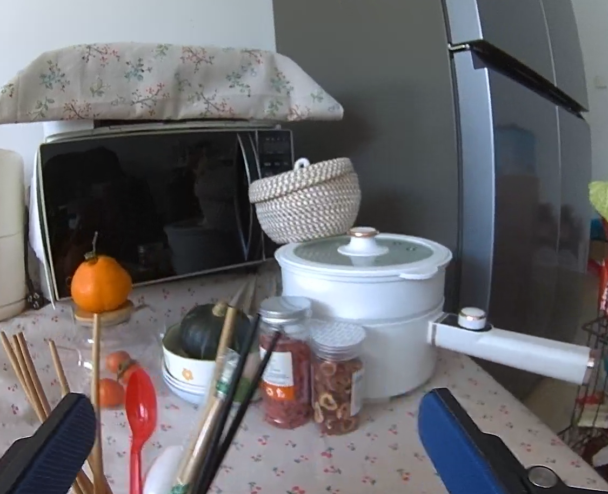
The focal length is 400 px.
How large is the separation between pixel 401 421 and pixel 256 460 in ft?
0.596

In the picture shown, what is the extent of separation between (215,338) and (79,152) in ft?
1.124

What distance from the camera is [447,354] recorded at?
1.975 feet

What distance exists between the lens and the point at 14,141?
0.705 meters

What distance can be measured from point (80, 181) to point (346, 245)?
0.403m

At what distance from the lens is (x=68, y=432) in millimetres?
69

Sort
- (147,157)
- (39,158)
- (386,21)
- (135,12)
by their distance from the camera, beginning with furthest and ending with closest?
1. (135,12)
2. (386,21)
3. (147,157)
4. (39,158)

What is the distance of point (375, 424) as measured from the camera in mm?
446

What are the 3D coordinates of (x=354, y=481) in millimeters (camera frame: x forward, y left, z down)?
(349, -55, 230)

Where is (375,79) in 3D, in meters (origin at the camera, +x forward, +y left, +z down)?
(0.787, -0.155, -0.351)

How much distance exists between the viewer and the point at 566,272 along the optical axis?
0.997 m

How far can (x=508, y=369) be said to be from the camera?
81.3cm

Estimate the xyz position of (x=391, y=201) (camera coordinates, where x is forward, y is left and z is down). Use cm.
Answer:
(81.0, -17.9, -9.4)

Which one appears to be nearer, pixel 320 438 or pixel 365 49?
pixel 320 438

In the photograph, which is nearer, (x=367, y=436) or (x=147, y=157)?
(x=367, y=436)

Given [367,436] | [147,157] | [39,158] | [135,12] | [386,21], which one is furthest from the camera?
[135,12]

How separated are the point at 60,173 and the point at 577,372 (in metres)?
0.720

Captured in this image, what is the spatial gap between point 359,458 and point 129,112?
1.829 feet

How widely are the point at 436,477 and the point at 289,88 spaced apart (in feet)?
2.120

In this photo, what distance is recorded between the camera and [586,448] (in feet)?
1.448

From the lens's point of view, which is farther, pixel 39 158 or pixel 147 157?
pixel 147 157

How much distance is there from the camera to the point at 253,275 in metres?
0.795

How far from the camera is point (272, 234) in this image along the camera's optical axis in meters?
0.619
